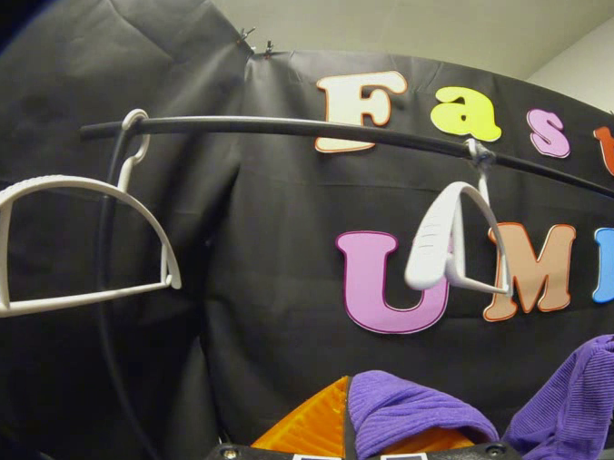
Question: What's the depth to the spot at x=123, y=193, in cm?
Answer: 22.1

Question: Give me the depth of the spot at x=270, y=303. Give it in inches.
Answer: 25.3

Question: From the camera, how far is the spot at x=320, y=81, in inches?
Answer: 30.6

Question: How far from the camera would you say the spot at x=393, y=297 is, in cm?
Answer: 62.0

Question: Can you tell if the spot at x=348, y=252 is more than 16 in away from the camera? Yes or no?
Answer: yes

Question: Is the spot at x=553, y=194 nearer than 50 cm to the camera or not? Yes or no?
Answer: no

